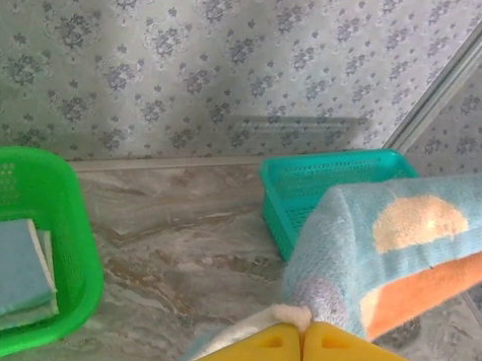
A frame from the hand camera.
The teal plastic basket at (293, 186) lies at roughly 74.1 centimeters from the camera.
